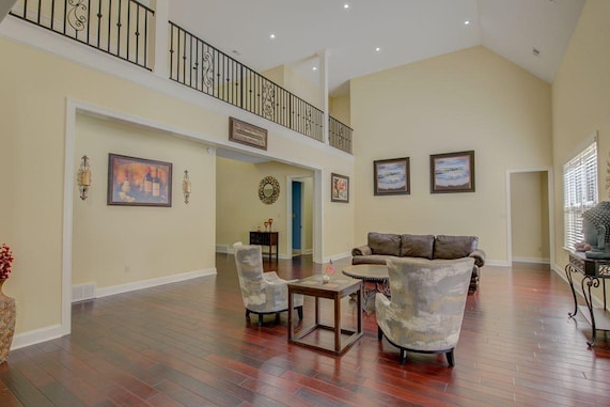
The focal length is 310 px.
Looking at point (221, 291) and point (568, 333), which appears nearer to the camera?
point (568, 333)

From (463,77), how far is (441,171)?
7.97ft

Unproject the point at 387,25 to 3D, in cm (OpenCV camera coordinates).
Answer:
(182, -394, 683)

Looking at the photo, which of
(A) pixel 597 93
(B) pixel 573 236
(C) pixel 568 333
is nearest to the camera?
(C) pixel 568 333

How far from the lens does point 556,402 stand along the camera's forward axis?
196 centimetres

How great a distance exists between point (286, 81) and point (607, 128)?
686 centimetres

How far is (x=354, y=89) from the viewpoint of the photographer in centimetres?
944

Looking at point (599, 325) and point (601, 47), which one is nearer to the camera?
point (599, 325)

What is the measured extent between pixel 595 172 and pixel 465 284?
324 cm

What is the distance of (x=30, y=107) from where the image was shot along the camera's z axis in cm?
302

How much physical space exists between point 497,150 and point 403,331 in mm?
6694

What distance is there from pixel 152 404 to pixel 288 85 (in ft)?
26.3

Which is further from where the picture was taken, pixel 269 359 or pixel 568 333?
pixel 568 333

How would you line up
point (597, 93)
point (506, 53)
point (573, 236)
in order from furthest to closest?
point (506, 53)
point (573, 236)
point (597, 93)

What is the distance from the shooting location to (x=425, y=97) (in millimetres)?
8303

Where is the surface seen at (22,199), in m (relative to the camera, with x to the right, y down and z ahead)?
(-2.64, -0.04, 2.95)

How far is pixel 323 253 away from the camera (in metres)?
7.76

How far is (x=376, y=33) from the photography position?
23.5 ft

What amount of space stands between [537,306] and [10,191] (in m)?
6.09

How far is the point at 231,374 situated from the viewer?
2.37 m

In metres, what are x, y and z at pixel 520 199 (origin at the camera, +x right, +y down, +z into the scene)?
(5.58, -0.11, 7.89)

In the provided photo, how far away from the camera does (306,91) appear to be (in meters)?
9.36

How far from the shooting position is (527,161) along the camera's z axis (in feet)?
23.3
